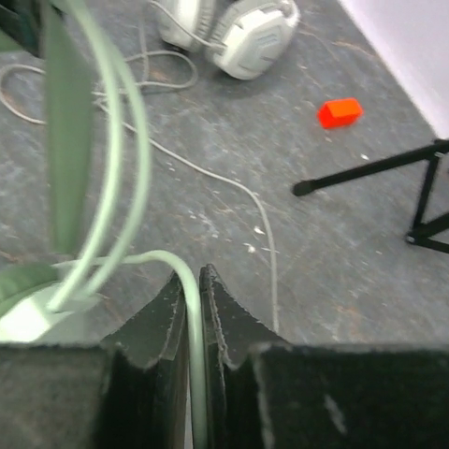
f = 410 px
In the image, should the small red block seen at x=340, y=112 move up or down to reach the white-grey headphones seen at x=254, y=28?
Up.

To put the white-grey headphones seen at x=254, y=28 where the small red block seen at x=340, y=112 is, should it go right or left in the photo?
Right.

